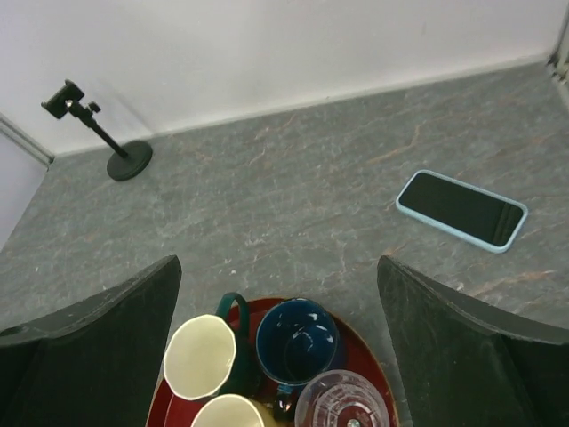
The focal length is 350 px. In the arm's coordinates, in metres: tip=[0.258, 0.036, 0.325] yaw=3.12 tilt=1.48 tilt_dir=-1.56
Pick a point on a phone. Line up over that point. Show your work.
Phone: at (476, 215)
Where the gripper would land: (371, 380)
Offset right in the picture ≈ 0.163 m
Offset up in the picture ≈ 0.187 m
Picture right, in the arm's axes = (cos(yaw), sin(yaw)) = (cos(3.12), sin(3.12)) = (-1.000, 0.022)
Picture up, in the arm's axes = (-sin(yaw), cos(yaw)) = (-0.022, -1.000)
Move = offset right * picture right + offset up * picture up = 0.163 * (-1.000, 0.022) + 0.187 * (-0.022, -1.000) = (-0.167, -0.183) m
New position = tip + move = (0.258, 0.036) + (-0.167, -0.183) = (0.091, -0.147) m
Distance to move = sqrt((-0.167)^2 + (-0.183)^2) = 0.248 m
Lined up before the move (within 0.02 m)? 0.248 >= 0.02, so no
